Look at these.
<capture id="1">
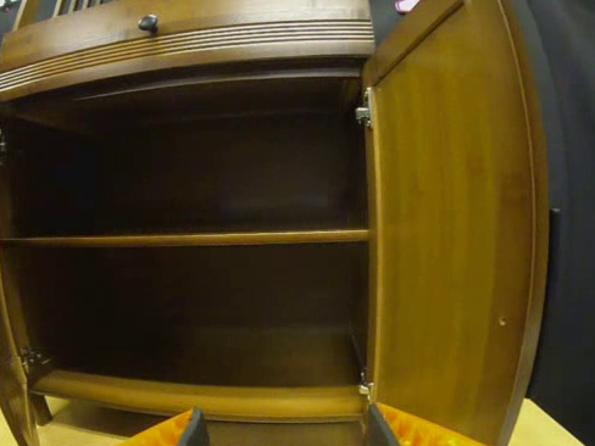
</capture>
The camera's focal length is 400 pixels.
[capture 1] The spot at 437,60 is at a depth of 25.4 centimeters.
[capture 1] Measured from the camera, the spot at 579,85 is 85.1 centimeters away.
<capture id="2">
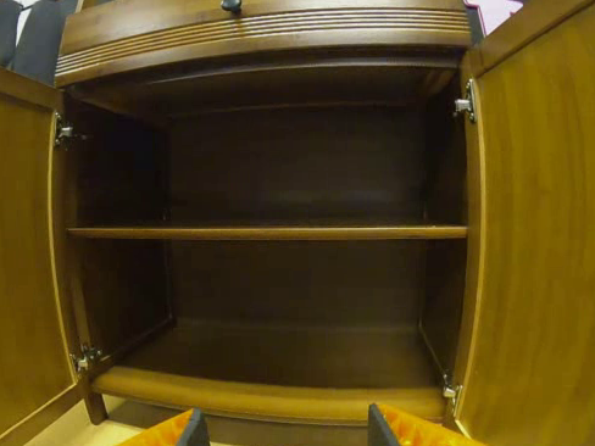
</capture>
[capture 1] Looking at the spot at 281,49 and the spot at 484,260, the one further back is the spot at 281,49.
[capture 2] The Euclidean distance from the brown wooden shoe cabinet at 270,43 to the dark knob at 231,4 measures 8.1 centimeters.
